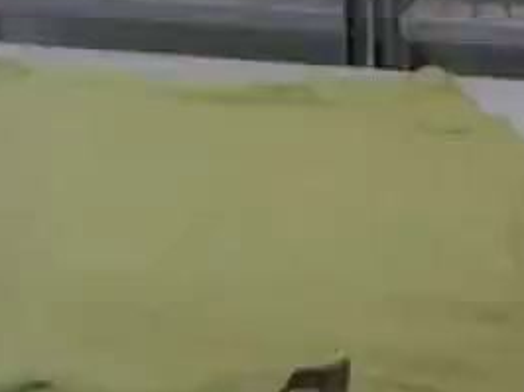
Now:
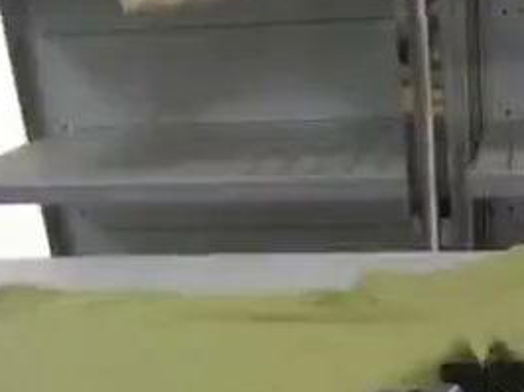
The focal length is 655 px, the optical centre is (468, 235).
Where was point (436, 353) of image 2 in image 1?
[357, 135]
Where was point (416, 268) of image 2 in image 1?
[347, 80]
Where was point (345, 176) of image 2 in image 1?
[287, 8]
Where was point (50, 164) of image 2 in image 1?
out of view
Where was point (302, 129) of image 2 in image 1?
out of view
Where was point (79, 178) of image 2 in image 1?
out of view
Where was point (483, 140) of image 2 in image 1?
out of view
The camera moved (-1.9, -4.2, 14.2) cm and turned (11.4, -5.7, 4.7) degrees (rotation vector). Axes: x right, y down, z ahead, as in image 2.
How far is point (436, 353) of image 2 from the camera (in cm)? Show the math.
Match in image 1: (357, 135)
Lens distortion: small
Without the rotation = (357, 135) rotated by (-11.4, 5.7, -4.7) degrees = (422, 273)
Parallax in y = 273 - 353 = -80 px
Pixels from centre = 273 - 235 = 38 px
Depth = (focal length * move down - pixels from centre * move ahead) / parallax = (655 * (-4.2) - 38 * 14.2) / (-80) = (-2751 - 539.6) / (-80) = -3290.6 / (-80) = 41.1 cm
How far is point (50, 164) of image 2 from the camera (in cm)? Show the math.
Match in image 1: out of view, so can't triangulate
Estimated depth ~ 120.4 cm
